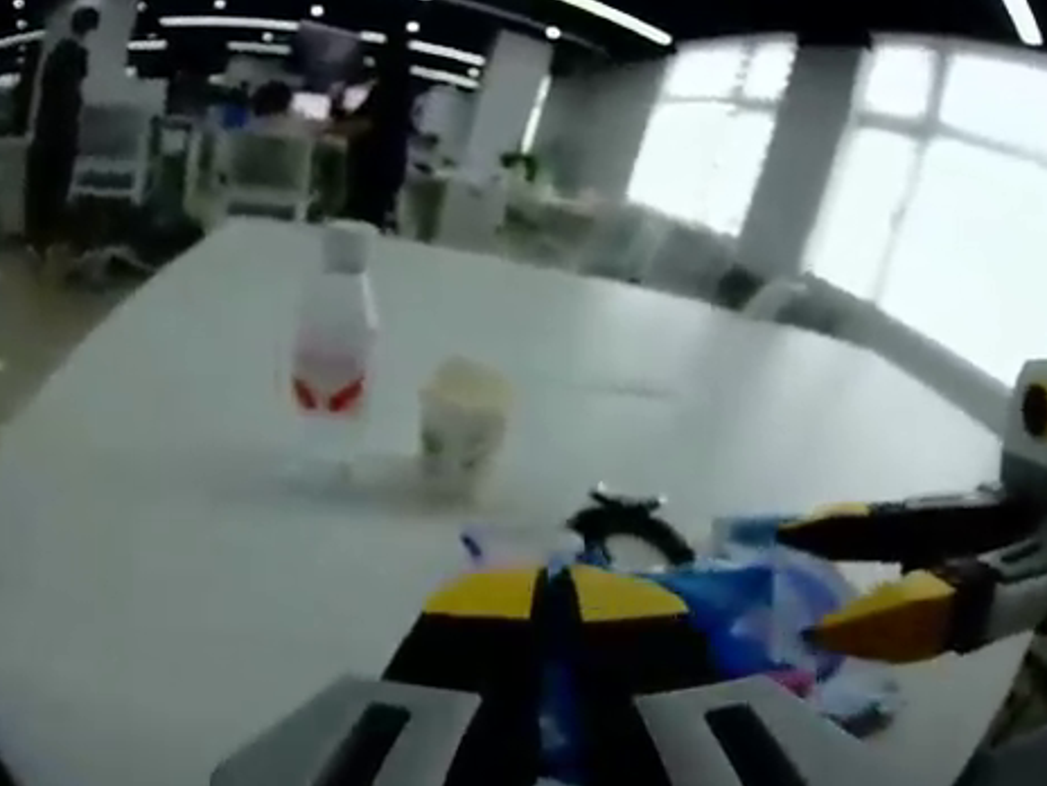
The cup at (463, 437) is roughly 0.056 m across.
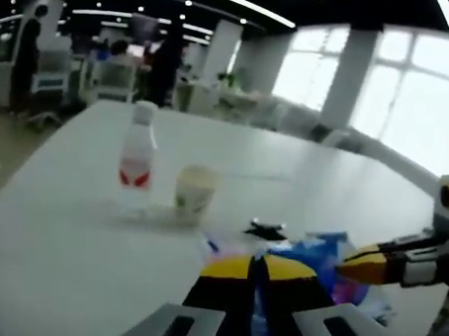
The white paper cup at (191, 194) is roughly 0.057 m across.
